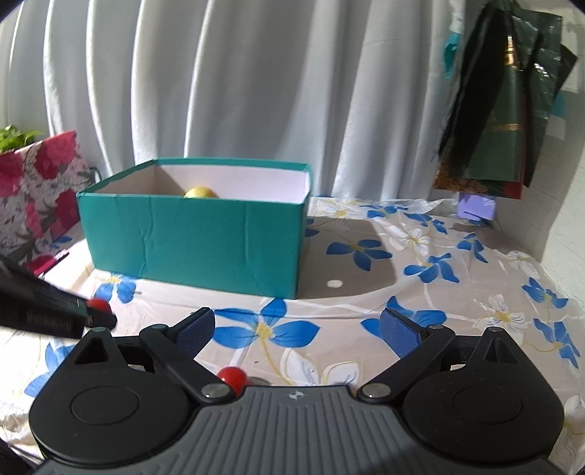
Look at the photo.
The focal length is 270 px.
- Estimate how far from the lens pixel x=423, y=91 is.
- 48.6 centimeters
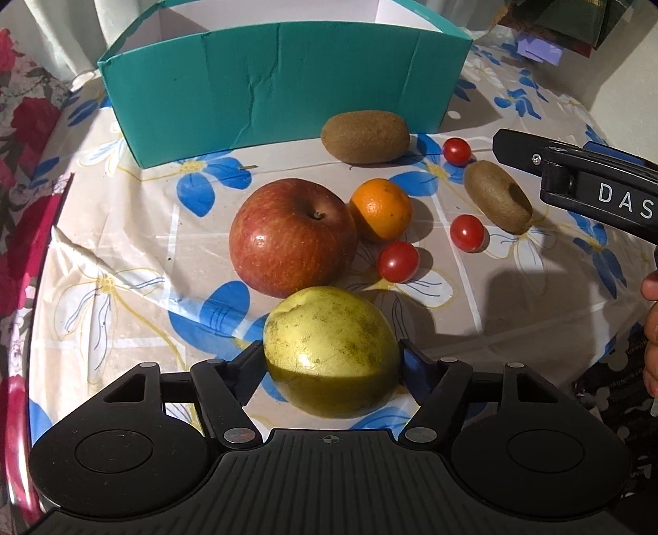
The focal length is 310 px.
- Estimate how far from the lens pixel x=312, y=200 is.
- 15.6 centimeters
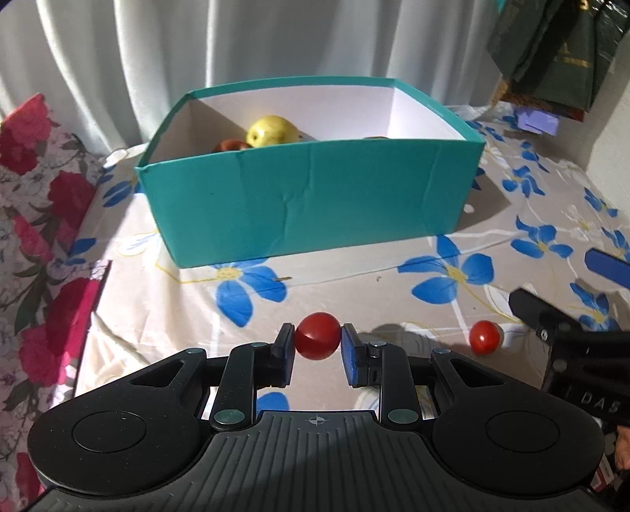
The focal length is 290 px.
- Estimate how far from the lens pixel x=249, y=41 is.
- 36.7 centimeters
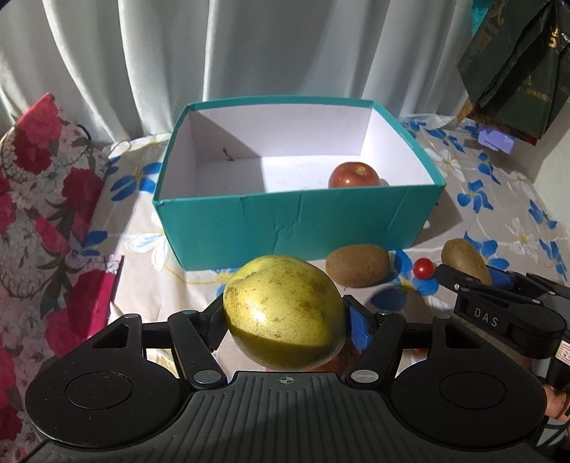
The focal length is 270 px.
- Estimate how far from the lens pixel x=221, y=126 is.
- 36.5 centimeters
